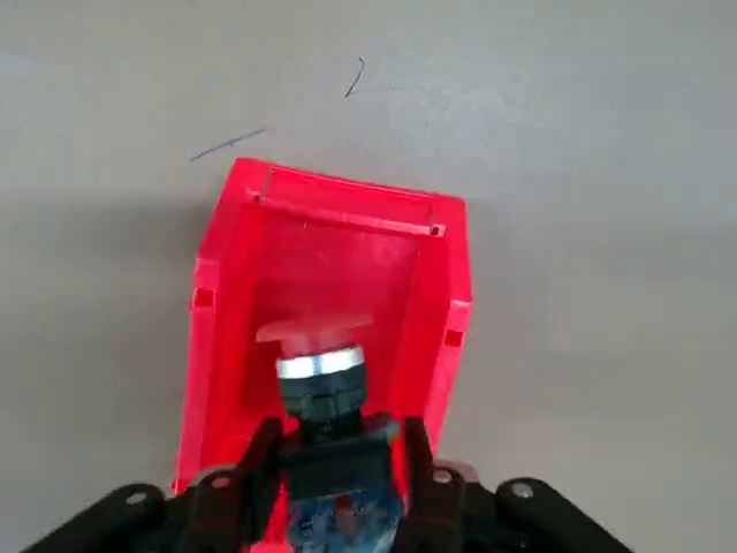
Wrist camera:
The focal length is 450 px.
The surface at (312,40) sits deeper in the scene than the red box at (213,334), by 34 mm.
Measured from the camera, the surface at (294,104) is 227 mm away.
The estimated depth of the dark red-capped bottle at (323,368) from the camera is 137 mm.
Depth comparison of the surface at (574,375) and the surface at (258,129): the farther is the surface at (574,375).
